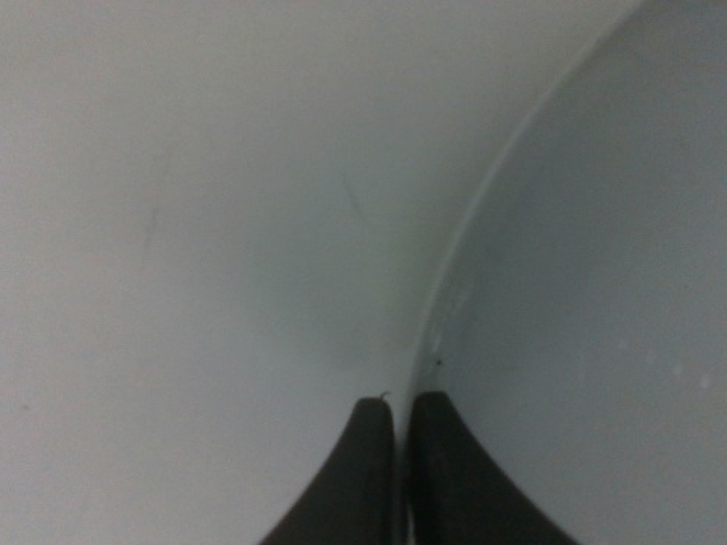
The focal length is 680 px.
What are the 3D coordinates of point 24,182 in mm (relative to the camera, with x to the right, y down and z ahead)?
(-60, -16, 125)

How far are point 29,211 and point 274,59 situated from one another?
0.052 metres

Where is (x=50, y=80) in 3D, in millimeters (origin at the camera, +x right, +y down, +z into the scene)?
(-55, -34, 123)

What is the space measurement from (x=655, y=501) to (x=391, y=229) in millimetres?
81

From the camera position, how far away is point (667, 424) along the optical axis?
0.460 ft

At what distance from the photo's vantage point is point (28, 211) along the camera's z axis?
126 millimetres

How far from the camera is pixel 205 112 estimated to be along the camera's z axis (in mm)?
128

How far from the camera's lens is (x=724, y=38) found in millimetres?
127

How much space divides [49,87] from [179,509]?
84 millimetres

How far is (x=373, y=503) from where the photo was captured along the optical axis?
0.089 metres

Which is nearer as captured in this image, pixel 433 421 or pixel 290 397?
pixel 433 421

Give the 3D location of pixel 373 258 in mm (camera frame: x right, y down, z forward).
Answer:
(2, -3, 130)

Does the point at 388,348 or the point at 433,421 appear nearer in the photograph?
the point at 433,421

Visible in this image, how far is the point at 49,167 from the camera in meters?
0.125

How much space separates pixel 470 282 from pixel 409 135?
0.030 meters

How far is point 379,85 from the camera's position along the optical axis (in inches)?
5.04

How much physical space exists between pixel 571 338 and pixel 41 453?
0.104 meters

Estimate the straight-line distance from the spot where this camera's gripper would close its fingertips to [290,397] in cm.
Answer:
2.8

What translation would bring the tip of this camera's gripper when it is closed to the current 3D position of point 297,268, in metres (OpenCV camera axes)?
(-0.020, -0.032, 0.011)

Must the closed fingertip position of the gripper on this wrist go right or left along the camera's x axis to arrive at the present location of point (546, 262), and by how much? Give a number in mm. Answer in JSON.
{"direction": "right", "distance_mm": 27}

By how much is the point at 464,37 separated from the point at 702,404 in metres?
0.089

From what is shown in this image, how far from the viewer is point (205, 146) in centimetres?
12.9

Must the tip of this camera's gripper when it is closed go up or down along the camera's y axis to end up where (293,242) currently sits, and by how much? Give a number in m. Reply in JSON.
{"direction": "up", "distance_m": 0.037}

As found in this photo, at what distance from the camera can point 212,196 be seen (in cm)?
13.1
